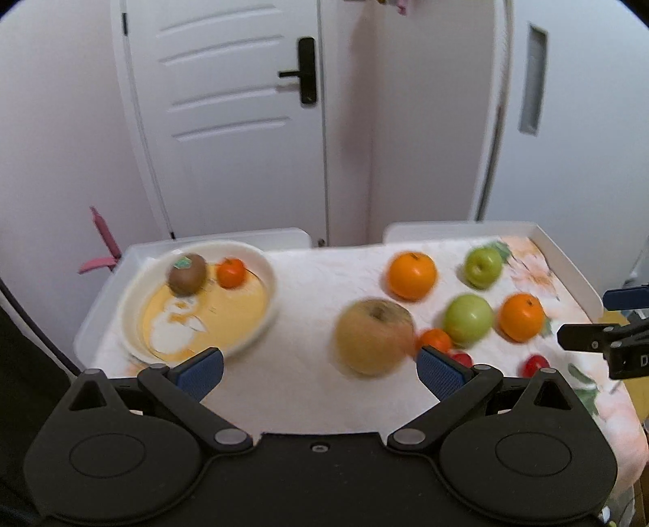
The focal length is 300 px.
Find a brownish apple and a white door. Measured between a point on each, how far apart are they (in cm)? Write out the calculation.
Brownish apple: pixel (372, 335), depth: about 23.7 cm
White door: pixel (226, 113), depth: about 98.9 cm
Difference in the image plane: about 79.3 cm
Depth difference = 98.9 - 23.7 = 75.2 cm
Straight-line distance = sqrt(difference in the image plane^2 + depth difference^2) = sqrt(79.3^2 + 75.2^2) = 109.3 cm
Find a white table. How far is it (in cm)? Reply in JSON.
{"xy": [568, 263], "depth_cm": 33.2}
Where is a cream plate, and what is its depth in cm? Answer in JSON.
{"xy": [259, 259], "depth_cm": 36.3}
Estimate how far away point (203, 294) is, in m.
0.348
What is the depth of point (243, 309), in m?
0.330
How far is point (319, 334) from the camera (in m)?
0.309
